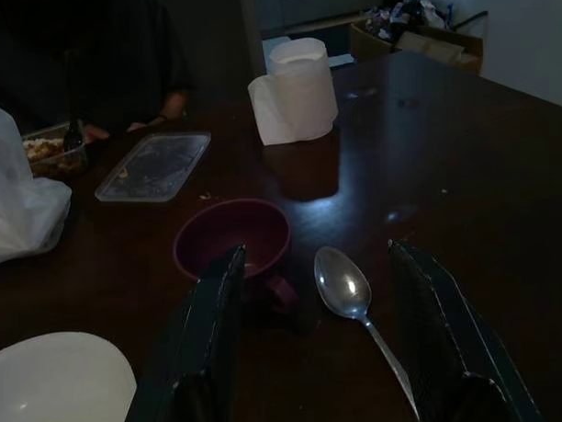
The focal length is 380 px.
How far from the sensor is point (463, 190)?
1.282 feet

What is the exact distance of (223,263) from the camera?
0.094 meters

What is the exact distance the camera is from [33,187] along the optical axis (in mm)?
416

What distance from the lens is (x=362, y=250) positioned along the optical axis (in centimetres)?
34.8

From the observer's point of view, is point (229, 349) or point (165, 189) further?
point (165, 189)

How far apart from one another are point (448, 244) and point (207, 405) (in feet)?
1.043

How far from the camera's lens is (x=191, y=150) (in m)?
0.544

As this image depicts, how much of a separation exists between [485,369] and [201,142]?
532mm

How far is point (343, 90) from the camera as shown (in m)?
0.632

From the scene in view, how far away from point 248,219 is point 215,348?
10.29 inches

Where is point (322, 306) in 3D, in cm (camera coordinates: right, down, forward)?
(3.4, 7.9, 30.6)

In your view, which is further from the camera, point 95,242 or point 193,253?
point 95,242

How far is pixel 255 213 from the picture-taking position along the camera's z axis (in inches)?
12.79

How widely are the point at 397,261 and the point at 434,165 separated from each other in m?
0.373

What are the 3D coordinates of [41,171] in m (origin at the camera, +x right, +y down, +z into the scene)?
(-0.328, -0.054, 0.514)

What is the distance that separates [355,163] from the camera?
46.2 cm

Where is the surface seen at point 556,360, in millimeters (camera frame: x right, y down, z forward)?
(182, 99, 243)

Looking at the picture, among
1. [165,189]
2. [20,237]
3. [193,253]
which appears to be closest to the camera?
[193,253]

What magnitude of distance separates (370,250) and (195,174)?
10.39 inches

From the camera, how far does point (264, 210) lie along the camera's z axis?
31.9cm

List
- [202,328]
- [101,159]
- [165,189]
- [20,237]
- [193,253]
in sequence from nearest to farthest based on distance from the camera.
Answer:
[202,328] < [193,253] < [20,237] < [165,189] < [101,159]

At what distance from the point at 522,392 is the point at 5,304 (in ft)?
1.434

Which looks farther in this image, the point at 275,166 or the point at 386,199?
the point at 275,166
